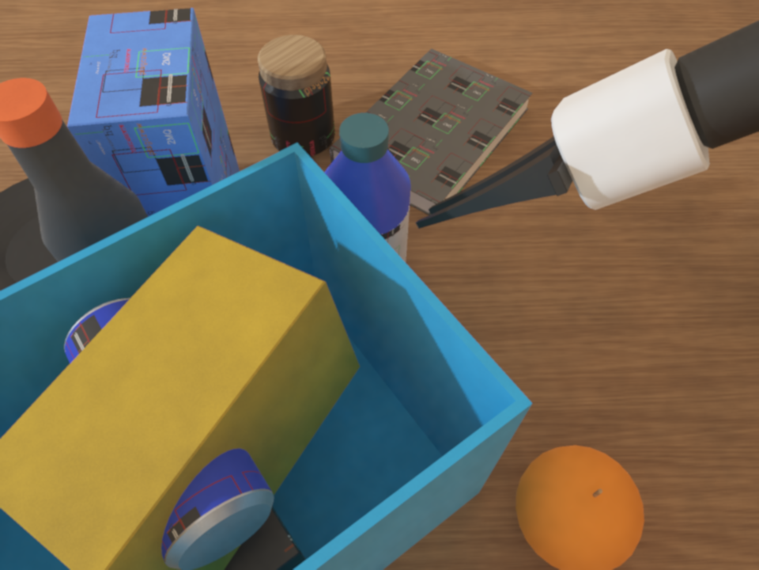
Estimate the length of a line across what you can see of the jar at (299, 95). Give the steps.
Real size ≈ 6.0 cm
Edges: (262, 98), (331, 93)
Size in pixels = √((331 - 262)² + (98 - 93)²) = 69 px
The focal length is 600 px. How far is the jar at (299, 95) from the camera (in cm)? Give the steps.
Depth = focal length × real size / size in pixels = 600 × 6.0 / 69 = 52.2 cm
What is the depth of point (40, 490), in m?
0.255
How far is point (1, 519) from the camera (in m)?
0.403
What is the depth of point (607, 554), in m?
0.342
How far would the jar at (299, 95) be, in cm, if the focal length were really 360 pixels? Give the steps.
Depth = focal length × real size / size in pixels = 360 × 6.0 / 69 = 31.3 cm
